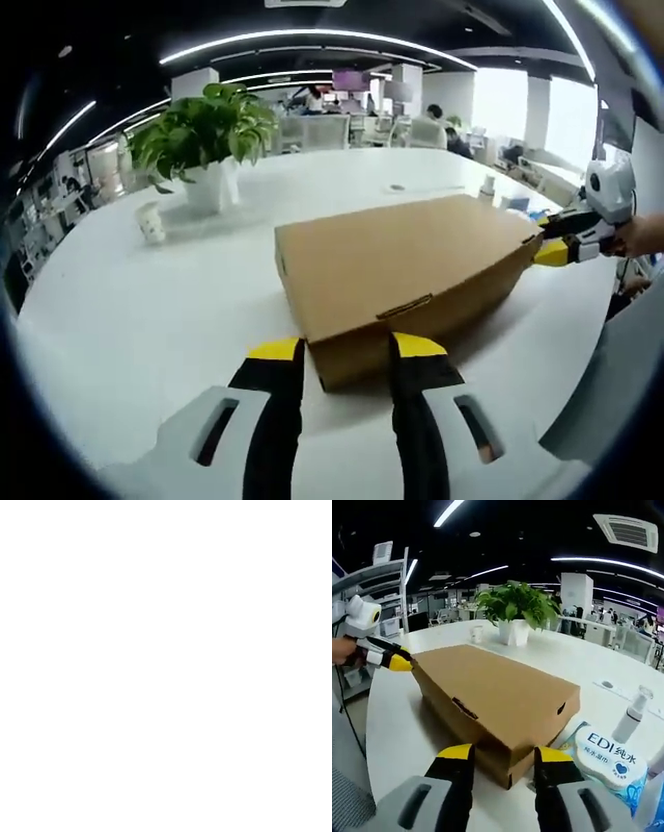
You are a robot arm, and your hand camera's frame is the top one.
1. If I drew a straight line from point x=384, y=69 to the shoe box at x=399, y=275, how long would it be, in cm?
752.2 cm
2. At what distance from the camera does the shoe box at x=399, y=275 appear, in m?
0.149 m
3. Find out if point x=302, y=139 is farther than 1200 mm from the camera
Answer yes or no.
yes
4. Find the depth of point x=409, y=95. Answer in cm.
324.8 cm
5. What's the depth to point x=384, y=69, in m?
5.235 m
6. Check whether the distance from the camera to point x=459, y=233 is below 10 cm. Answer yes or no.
no
